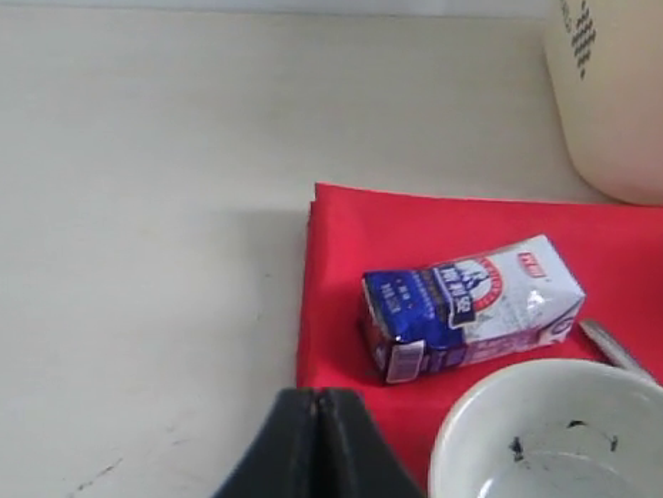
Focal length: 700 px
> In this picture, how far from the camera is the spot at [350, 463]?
0.090 m
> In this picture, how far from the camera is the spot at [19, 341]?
0.377 m
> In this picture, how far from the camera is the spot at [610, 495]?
0.319 m
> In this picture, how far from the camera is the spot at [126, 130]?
0.503 m
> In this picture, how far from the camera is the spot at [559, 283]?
0.352 m
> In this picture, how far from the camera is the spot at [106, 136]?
0.497 m
